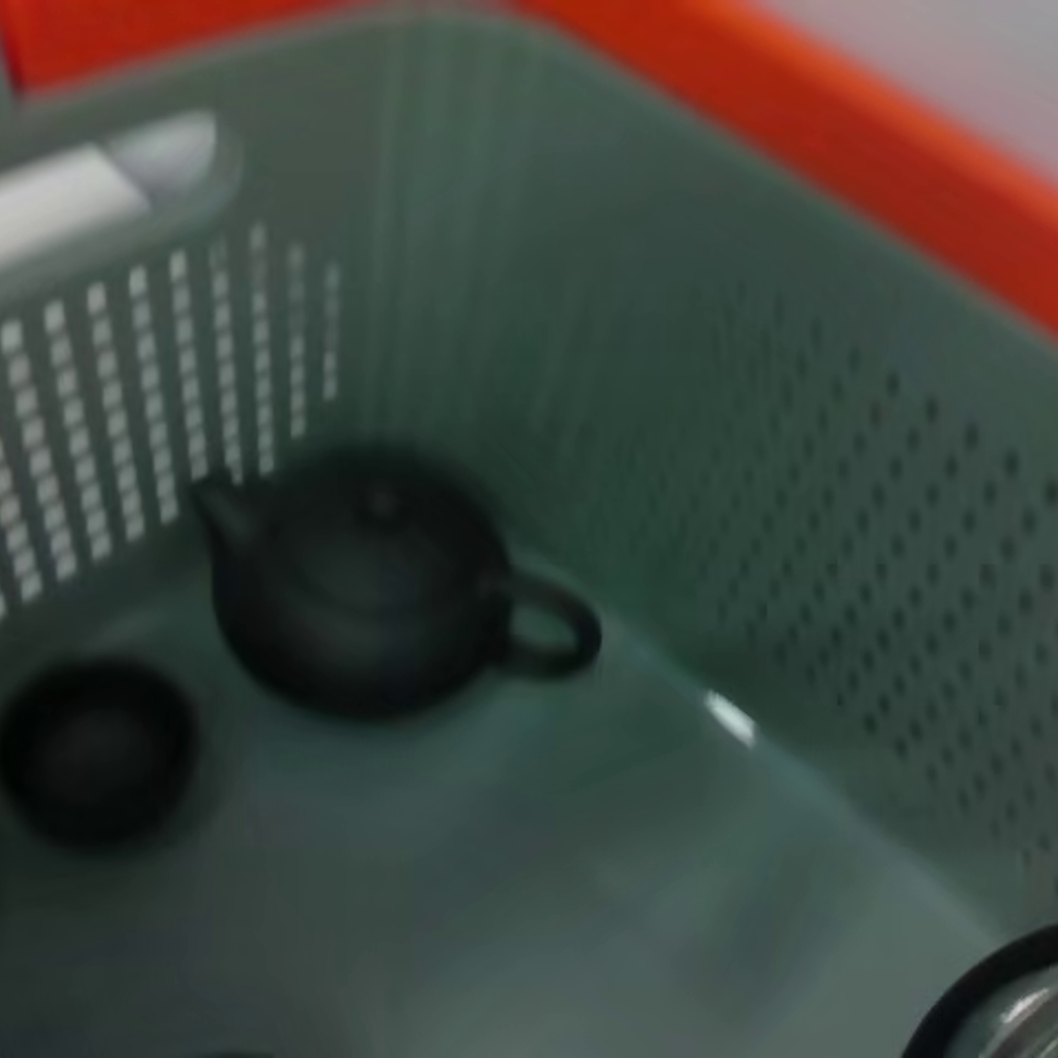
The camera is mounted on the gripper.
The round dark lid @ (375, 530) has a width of 60 mm.
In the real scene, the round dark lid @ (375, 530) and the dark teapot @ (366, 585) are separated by 15 mm, point to point.
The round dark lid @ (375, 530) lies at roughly 347 mm from the camera.
